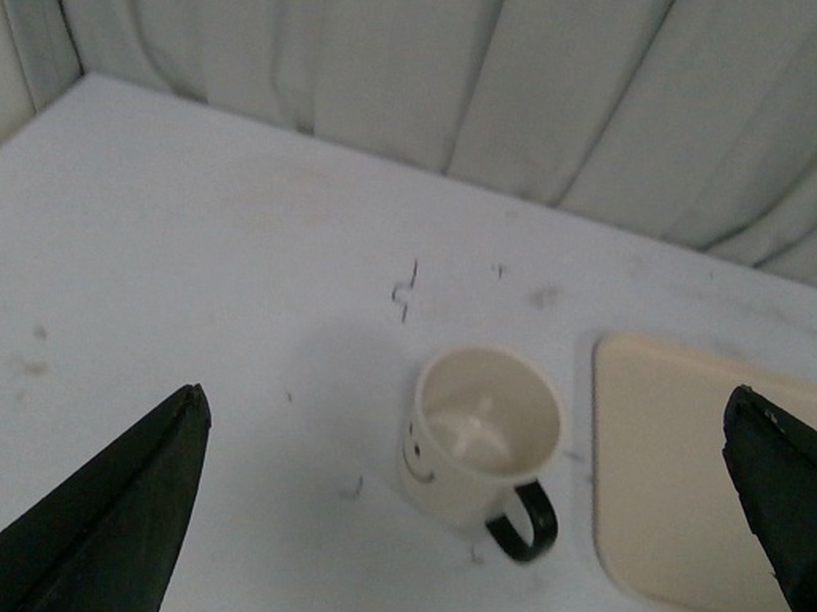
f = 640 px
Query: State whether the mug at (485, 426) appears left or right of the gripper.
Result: Right
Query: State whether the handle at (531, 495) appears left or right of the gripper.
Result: Right
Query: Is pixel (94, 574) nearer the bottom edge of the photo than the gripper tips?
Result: Yes
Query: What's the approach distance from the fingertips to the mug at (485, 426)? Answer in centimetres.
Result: About 25.8 cm
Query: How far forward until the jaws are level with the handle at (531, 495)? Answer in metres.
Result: About 0.163 m
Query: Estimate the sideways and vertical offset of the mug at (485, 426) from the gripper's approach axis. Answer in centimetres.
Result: 5.6 cm right, 26.6 cm down
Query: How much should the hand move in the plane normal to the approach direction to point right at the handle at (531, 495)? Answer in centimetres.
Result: 6.7 cm right, 22.4 cm down
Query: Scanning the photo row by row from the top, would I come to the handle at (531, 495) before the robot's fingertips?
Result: No
